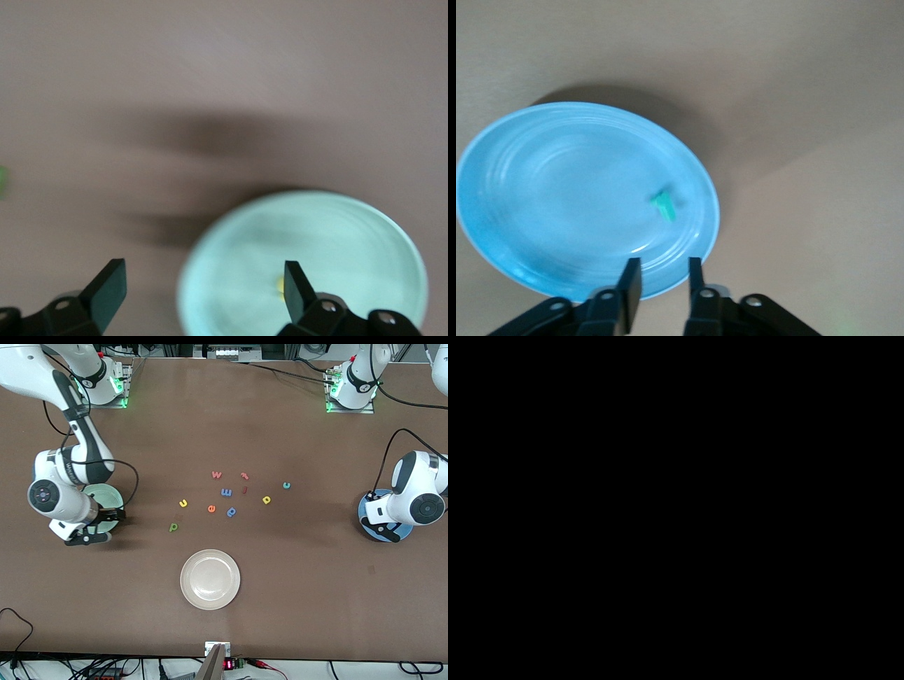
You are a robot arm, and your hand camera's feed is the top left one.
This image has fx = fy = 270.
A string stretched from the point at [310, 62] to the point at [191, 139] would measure 10.8 cm.
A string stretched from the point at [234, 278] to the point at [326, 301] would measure 14.2 cm.
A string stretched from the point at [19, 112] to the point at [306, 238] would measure 25.7 cm.
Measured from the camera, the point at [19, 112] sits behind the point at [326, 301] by 11.1 cm.
